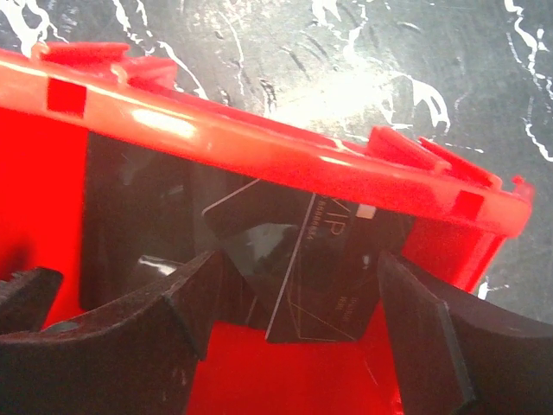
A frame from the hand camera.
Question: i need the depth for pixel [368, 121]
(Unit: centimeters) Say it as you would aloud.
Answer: nineteen centimetres

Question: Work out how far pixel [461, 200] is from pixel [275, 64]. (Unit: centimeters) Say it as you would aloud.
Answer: thirteen centimetres

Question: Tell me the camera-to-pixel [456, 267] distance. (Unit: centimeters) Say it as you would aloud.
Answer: eleven centimetres

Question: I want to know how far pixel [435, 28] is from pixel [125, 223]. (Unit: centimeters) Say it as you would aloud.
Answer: eighteen centimetres

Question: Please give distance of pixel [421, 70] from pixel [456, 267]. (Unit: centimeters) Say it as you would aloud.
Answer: eleven centimetres

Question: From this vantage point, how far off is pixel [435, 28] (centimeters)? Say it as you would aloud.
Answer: eighteen centimetres

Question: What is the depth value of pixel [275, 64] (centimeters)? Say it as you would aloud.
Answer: nineteen centimetres

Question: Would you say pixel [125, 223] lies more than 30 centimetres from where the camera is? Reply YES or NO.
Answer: NO

